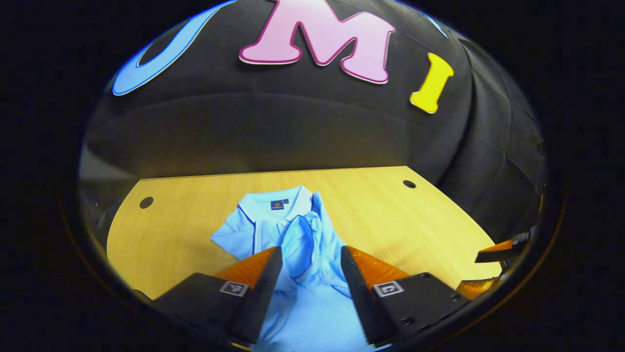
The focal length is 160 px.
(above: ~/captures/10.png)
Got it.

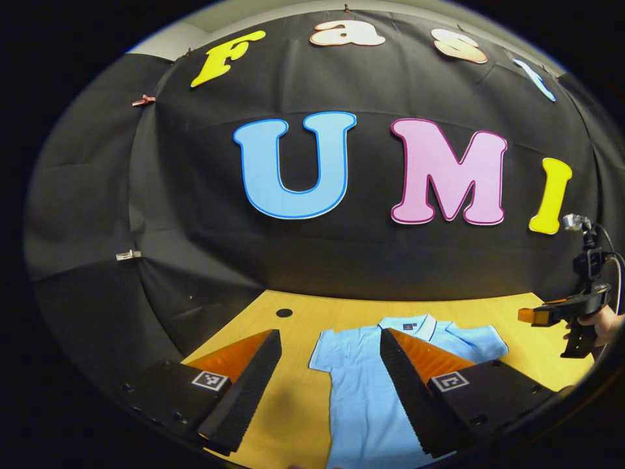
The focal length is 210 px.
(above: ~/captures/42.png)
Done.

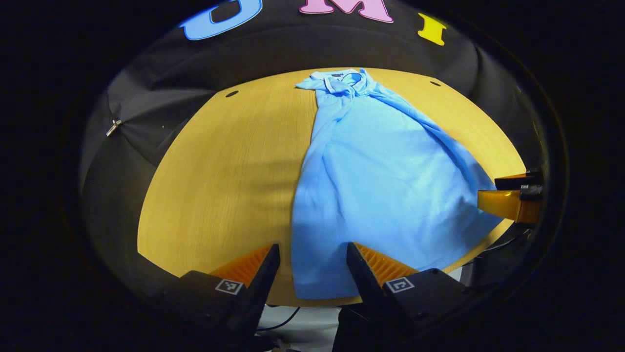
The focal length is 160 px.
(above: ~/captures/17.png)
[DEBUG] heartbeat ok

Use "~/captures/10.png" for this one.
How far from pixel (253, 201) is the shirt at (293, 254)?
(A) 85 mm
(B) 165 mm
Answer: B
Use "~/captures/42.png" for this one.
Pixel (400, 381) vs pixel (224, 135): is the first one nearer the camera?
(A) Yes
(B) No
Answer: A
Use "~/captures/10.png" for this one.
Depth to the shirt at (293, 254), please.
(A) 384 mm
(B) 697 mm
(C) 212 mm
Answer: C
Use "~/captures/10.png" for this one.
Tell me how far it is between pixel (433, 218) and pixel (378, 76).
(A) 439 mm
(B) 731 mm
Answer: A
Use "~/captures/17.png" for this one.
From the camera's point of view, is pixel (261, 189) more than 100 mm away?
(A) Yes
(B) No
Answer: A
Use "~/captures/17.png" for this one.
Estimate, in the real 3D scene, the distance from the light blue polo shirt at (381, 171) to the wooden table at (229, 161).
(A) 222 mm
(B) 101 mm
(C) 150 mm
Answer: A
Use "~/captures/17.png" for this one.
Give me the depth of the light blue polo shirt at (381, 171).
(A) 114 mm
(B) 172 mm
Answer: B
